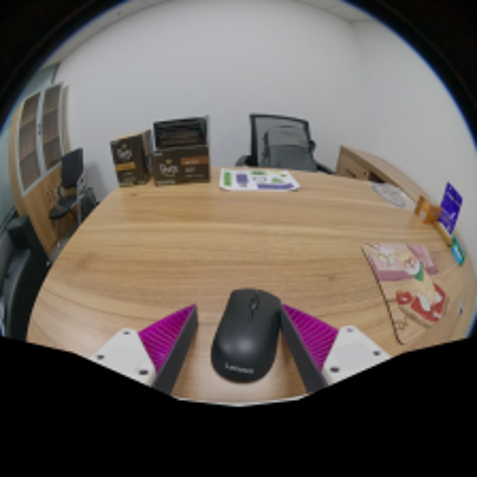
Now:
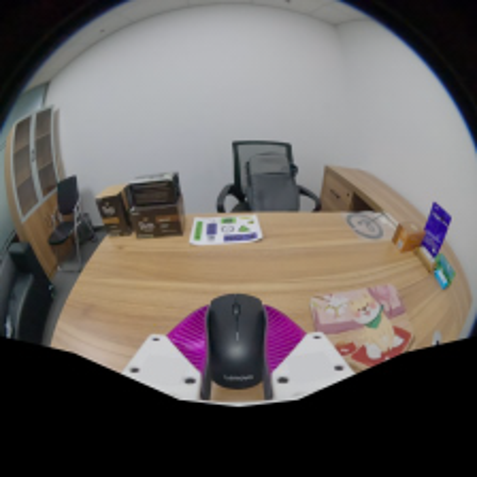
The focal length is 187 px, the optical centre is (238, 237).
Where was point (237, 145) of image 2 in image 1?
[254, 118]
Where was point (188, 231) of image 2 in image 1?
[216, 178]
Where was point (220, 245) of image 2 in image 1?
[255, 191]
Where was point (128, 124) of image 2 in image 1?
[140, 97]
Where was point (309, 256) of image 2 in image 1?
[349, 209]
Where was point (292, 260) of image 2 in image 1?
[334, 210]
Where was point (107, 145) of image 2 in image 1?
[116, 118]
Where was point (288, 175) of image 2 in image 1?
[306, 150]
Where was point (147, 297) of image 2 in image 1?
[170, 238]
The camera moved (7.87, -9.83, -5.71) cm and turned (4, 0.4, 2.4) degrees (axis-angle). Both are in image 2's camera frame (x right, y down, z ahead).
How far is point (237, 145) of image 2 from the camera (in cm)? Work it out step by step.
Match in image 1: (254, 118)
Lens distortion: too large to triangulate
Depth ≈ 115.8 cm
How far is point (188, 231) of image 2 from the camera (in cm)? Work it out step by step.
Match in image 1: (216, 178)
Lens distortion: small
Corrected for the turn = (216, 178) rotated by (-4, -0.4, -2.4) degrees = (213, 193)
Parallax in y = 193 − 231 = -38 px
Pixels from centre = 193 − 237 = -44 px
Depth = (focal length × move down − pixels from centre × move ahead) ÷ parallax = (187 × (-9.83) − (-44) × (-5.71)) ÷ (-38) = (-1838.21 − 251.24) ÷ (-38) = -2089.45 ÷ (-38) = 55.0 cm
